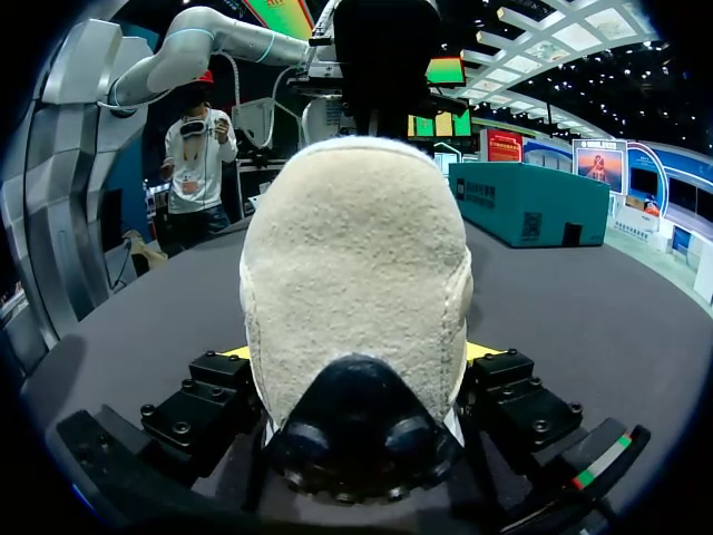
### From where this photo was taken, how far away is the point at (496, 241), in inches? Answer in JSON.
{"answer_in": 14.4}

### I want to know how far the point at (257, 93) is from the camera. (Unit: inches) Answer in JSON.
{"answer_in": 148.4}

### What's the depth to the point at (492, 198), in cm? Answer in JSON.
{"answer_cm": 38.6}

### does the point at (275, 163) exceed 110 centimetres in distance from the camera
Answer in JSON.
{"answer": true}

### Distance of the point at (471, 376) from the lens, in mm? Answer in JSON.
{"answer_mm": 73}

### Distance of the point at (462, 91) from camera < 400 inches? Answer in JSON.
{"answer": true}

